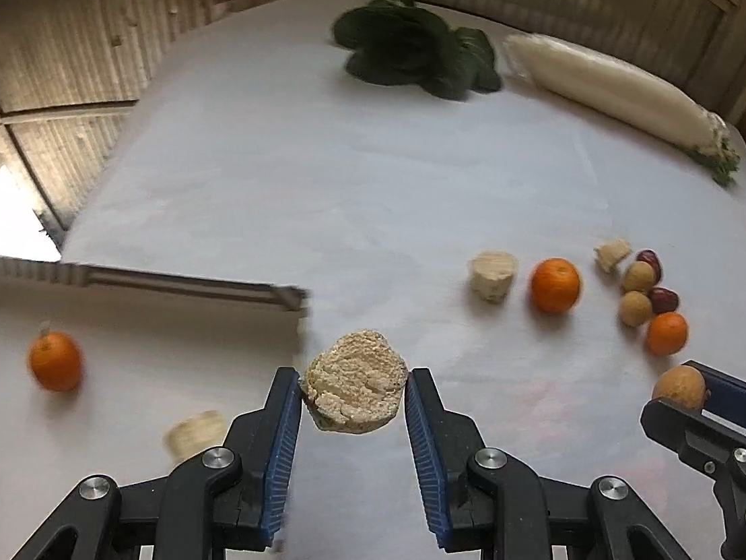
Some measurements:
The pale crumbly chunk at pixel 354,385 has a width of 3.0 centimetres.
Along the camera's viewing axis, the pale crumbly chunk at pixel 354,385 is 11.3 centimetres out.
